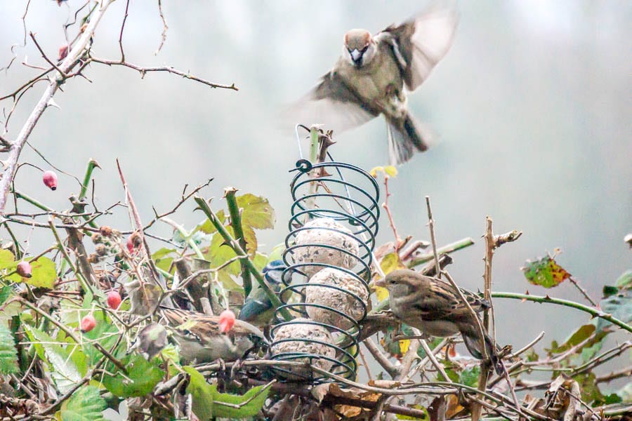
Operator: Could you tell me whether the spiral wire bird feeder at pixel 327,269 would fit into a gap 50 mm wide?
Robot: No
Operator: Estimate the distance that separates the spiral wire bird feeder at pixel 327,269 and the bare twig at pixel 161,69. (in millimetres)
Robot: 208
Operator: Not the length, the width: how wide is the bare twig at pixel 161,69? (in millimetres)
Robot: 3
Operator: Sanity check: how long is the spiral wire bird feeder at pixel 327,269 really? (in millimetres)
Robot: 184
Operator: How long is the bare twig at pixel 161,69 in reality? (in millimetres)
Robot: 119
